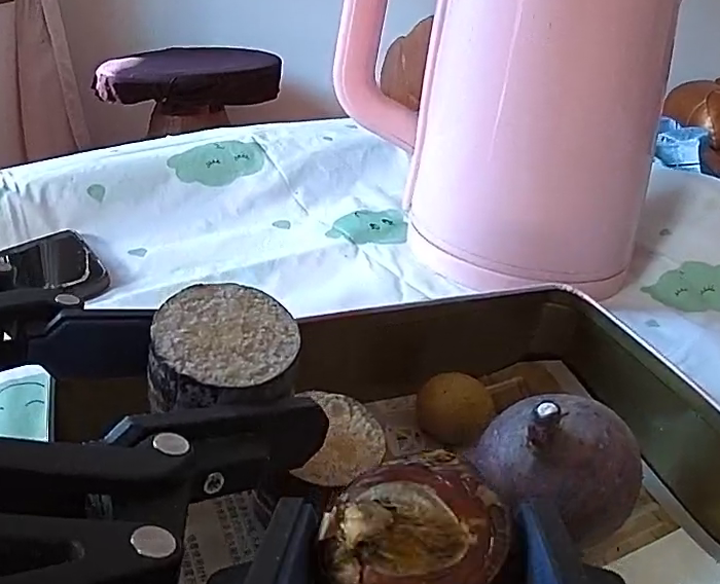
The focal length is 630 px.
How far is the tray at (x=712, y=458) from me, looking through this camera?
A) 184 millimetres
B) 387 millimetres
A
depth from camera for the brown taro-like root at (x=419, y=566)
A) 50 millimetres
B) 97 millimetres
B
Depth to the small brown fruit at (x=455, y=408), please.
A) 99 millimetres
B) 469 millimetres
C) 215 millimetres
C
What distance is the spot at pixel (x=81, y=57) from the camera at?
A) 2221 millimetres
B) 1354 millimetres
A
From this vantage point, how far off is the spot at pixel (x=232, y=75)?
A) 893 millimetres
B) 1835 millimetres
B
